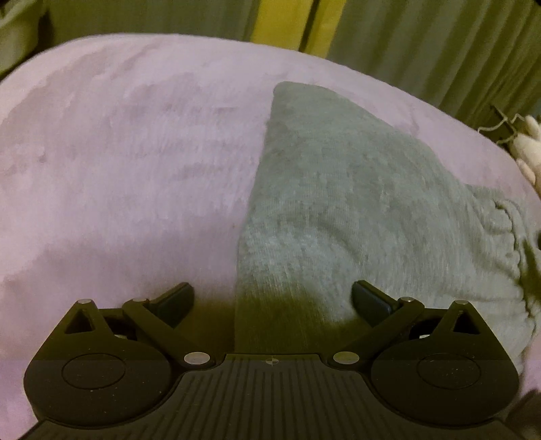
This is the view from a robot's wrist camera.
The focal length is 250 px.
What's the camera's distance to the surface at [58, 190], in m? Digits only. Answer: 0.158
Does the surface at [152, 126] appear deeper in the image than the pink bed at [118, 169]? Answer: yep
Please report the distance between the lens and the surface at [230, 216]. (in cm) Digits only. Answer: 18.5
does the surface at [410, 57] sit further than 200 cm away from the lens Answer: nope
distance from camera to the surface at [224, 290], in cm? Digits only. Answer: 15.8
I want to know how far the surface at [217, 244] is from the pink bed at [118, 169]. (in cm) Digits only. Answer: 11.2
